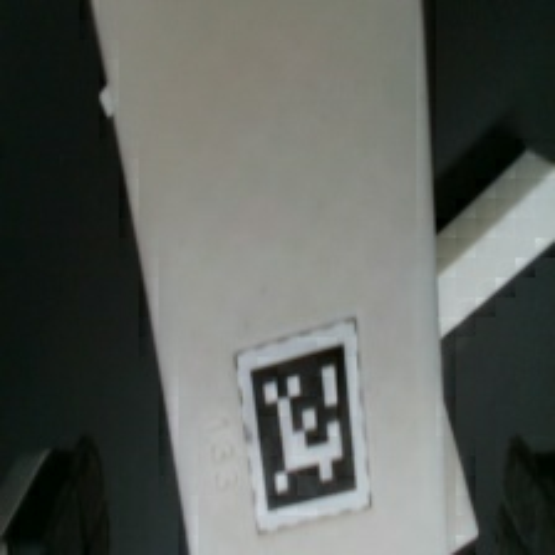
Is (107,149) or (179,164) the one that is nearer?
(179,164)

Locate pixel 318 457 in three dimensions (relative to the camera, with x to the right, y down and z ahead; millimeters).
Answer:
(8, 22, 82)

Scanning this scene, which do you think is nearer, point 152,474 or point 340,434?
point 340,434

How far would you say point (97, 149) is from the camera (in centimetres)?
24.3

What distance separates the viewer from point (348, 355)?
0.078 meters

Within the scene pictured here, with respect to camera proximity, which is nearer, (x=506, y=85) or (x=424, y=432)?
(x=424, y=432)

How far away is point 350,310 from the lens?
7.7cm

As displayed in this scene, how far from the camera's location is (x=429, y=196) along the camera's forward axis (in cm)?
7.5

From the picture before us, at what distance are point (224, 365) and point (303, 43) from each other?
0.126 ft

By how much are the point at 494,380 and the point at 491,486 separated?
4.7cm

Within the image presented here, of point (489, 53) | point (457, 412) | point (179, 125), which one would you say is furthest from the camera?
point (457, 412)

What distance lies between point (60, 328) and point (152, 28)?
9.32 inches

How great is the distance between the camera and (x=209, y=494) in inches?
3.33

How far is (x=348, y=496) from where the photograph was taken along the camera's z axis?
8.3cm

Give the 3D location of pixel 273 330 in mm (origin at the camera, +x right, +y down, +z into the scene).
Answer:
(-2, 7, 78)

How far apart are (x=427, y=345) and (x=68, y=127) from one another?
236 mm

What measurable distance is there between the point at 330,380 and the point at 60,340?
0.247 meters

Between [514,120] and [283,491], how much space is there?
0.705 ft

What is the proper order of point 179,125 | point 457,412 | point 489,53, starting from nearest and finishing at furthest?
1. point 179,125
2. point 489,53
3. point 457,412

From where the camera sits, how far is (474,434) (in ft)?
0.881

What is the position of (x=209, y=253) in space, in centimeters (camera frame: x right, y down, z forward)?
(-1.4, -0.2, 7.6)

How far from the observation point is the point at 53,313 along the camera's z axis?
0.865 feet

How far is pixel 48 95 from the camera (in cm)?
23.8
